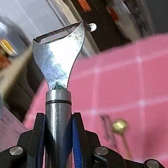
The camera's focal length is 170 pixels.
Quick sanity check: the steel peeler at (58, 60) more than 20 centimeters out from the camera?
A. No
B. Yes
A.
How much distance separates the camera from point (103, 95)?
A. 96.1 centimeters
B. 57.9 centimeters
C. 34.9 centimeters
C.
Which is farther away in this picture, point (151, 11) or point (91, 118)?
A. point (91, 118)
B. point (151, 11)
B.
